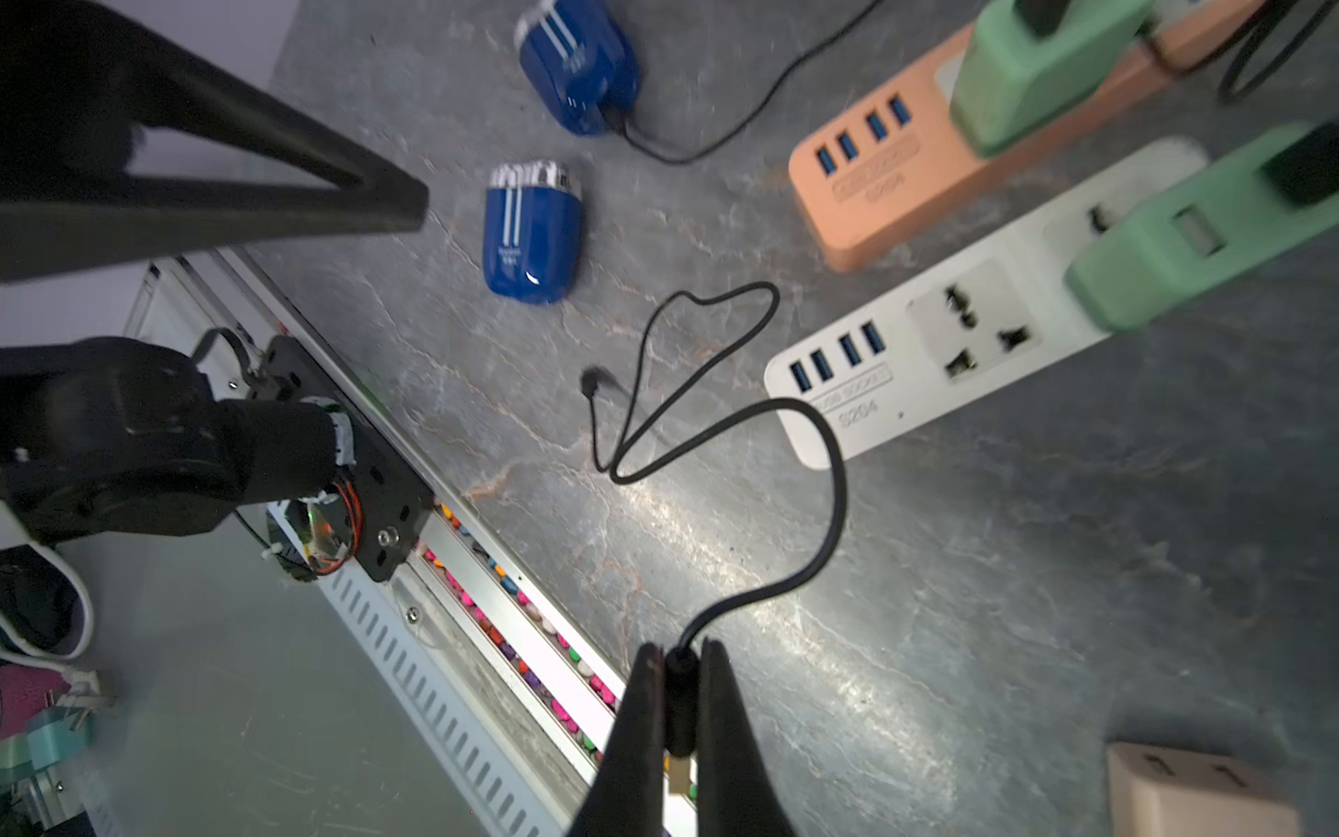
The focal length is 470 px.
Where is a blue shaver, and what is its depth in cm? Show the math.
Position in the image: (532, 222)
Opposite edges: (485, 227), (580, 235)
Span in the image = sqrt((580 - 485)**2 + (235 - 227)**2) = 95 px
Actual span ~ 5.2 cm
Distance from the camera = focal length * actual span / span in the image = 470 * 5.2 / 95 = 25.7 cm
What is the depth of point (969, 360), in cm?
17.5
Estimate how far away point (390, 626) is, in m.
0.32
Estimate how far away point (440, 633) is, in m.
0.30
